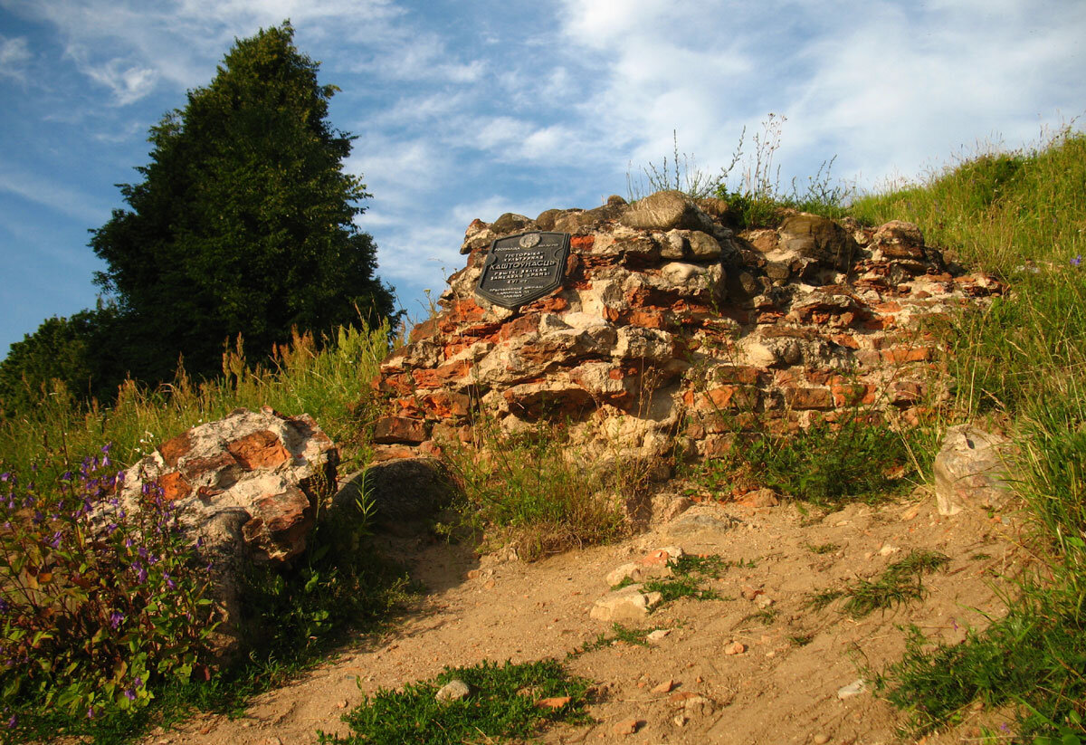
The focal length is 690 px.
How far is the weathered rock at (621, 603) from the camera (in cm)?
339.1
